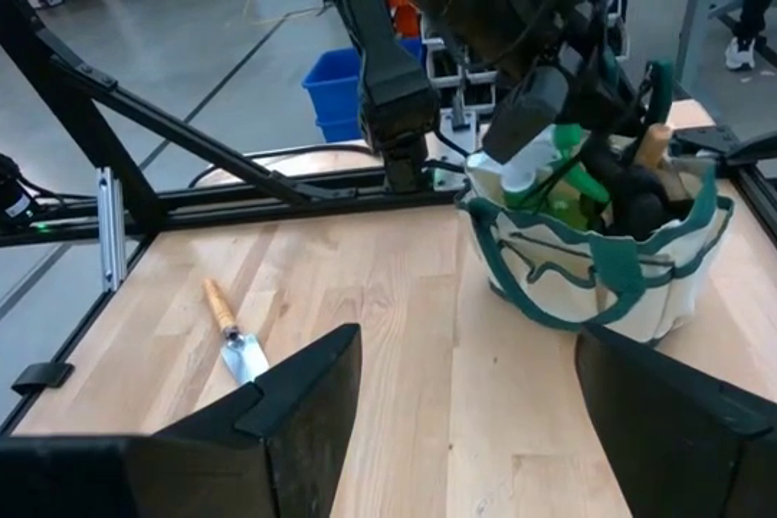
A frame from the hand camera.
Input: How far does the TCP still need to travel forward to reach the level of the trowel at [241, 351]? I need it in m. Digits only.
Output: 0.299
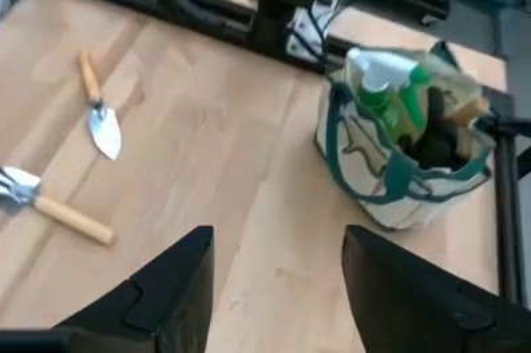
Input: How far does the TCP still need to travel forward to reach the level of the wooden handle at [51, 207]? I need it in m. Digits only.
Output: 0.316
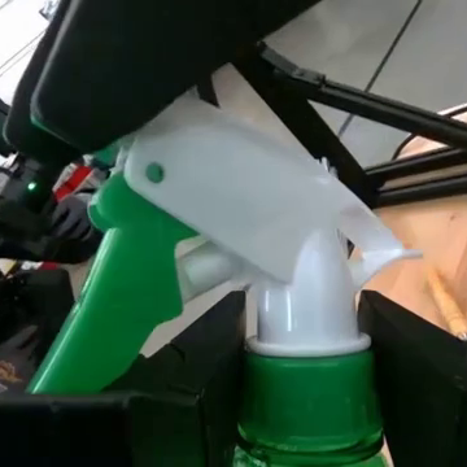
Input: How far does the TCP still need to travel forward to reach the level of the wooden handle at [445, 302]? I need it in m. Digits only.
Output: 0.252
